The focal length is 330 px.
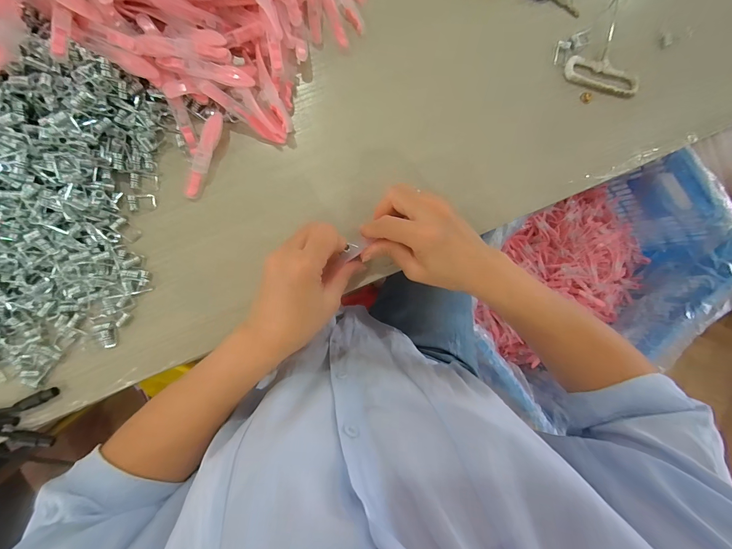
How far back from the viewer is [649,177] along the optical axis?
845 millimetres

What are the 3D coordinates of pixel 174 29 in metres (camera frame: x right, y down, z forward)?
(-0.162, -0.208, 0.280)

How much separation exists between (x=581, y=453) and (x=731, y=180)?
64.65 inches

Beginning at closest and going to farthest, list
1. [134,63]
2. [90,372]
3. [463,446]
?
[463,446]
[134,63]
[90,372]

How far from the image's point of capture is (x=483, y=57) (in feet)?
1.106

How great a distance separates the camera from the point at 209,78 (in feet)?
0.936

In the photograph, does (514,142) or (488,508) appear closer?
(488,508)

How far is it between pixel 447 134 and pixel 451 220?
12.9cm

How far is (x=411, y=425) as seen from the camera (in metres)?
0.236

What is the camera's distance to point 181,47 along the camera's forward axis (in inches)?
10.80

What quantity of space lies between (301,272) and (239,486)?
0.137 metres

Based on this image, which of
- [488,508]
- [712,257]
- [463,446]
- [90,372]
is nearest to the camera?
[488,508]

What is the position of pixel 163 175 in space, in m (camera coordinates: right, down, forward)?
(-0.187, -0.092, 0.306)

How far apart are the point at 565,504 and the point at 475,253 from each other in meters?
0.172

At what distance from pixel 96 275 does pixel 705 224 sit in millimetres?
1196

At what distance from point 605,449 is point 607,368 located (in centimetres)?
6.5

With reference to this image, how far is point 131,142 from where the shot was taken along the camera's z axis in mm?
296

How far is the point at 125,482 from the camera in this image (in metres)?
0.249

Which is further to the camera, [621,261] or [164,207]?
[621,261]

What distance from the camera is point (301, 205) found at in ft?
1.054

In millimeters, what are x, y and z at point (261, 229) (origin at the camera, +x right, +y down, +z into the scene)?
(-102, -44, 320)

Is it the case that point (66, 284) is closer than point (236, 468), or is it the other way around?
point (236, 468)

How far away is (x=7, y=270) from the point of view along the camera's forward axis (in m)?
0.275
